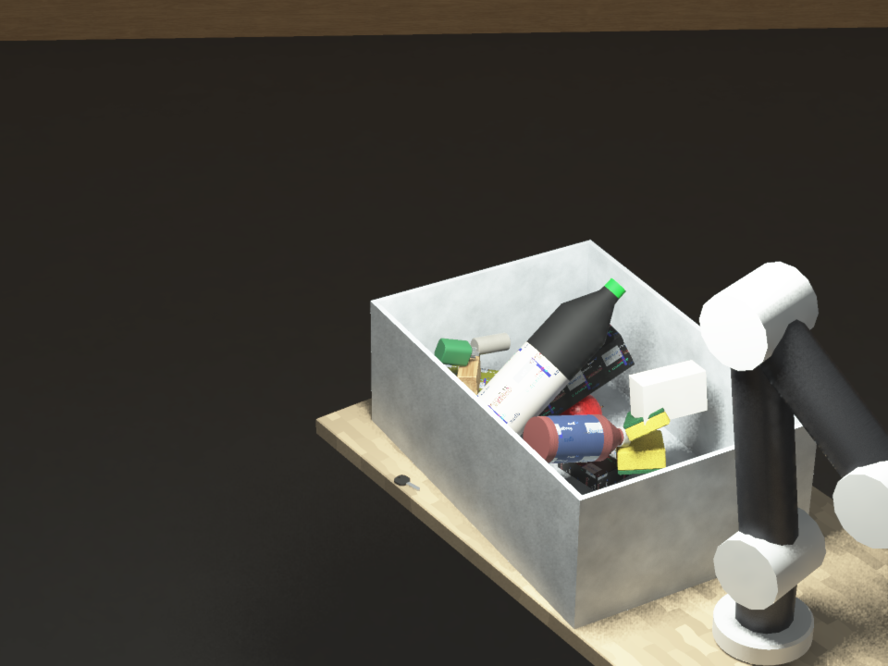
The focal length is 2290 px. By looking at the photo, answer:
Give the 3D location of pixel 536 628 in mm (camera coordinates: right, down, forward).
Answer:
(179, 574, 4450)

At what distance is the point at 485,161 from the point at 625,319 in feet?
8.387

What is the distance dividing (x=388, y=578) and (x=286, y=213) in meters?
1.560

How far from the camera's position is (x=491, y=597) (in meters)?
4.533

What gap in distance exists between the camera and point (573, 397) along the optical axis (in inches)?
137.60

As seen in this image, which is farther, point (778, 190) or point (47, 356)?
point (778, 190)

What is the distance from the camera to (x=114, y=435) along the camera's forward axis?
501.3cm

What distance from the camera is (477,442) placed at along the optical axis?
3306mm

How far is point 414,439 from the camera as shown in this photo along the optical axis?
3502 millimetres

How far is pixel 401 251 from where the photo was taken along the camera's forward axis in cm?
572.3

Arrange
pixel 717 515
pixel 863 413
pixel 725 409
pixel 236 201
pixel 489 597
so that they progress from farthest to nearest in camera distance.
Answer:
pixel 236 201 > pixel 489 597 > pixel 725 409 > pixel 717 515 > pixel 863 413

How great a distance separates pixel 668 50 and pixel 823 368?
13.024ft

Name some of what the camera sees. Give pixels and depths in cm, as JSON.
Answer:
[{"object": "bottle", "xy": [573, 437], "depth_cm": 334.0}, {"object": "cylinder", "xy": [491, 343], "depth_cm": 352.7}]

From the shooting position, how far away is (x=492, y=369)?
369.8 centimetres

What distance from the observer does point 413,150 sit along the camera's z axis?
6199 millimetres

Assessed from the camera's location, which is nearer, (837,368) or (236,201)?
(837,368)

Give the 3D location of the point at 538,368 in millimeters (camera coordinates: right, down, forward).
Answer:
(139, 52, 3368)

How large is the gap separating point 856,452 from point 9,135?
3.847m
